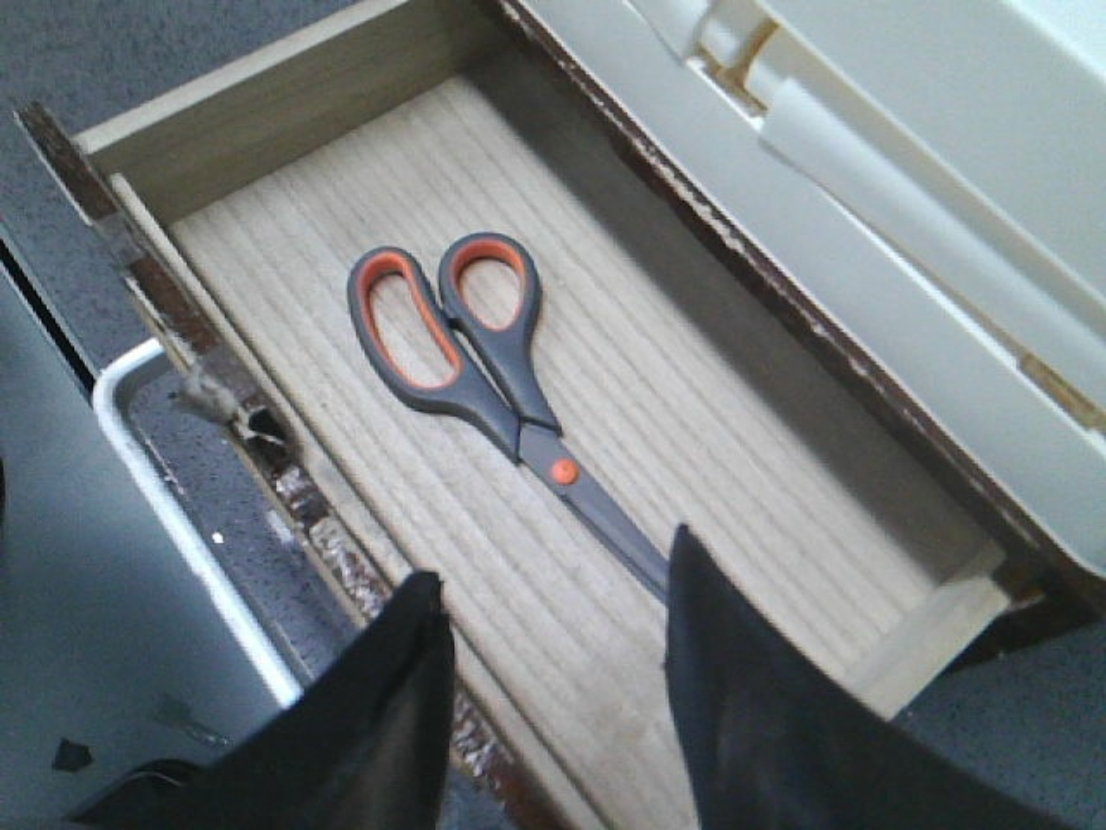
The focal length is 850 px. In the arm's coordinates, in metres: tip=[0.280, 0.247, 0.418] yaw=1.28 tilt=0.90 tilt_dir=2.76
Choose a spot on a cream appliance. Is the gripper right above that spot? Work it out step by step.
Cream appliance: pixel (897, 208)
Spot straight below the gripper: (519, 758)
Offset right in the picture ≈ 0.095 m
Offset up in the picture ≈ 0.123 m
Picture right, in the arm's axes = (cos(yaw), sin(yaw)) = (cos(1.28), sin(1.28)) = (0.287, 0.958)
Picture up, in the arm's axes = (-sin(yaw), cos(yaw)) = (-0.958, 0.287)
Move = offset right × picture right + offset up × picture up = 0.095 × (0.287, 0.958) + 0.123 × (-0.958, 0.287) = (-0.091, 0.126) m
Target = tip + move = (0.280, 0.247) + (-0.091, 0.126) = (0.189, 0.373) m
Distance to move = √((-0.091)² + 0.126²) = 0.155 m
Lined up (within 0.02 m)? 0.155 ≥ 0.02, so no
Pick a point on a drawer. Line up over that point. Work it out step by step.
Drawer: pixel (279, 102)
Spot straight below the gripper: (519, 758)
Offset right in the picture ≈ -0.097 m
Offset up in the picture ≈ 0.242 m
Picture right, in the arm's axes = (cos(yaw), sin(yaw)) = (cos(1.28), sin(1.28)) = (0.287, 0.958)
Picture up, in the arm's axes = (-sin(yaw), cos(yaw)) = (-0.958, 0.287)
Move = offset right × picture right + offset up × picture up = -0.097 × (0.287, 0.958) + 0.242 × (-0.958, 0.287) = (-0.260, -0.023) m
Target = tip + move = (0.280, 0.247) + (-0.260, -0.023) = (0.020, 0.224) m
Distance to move = √((-0.260)² + (-0.023)²) = 0.261 m
Lined up to begin with (within 0.02 m)? 0.261 ≥ 0.02, so no
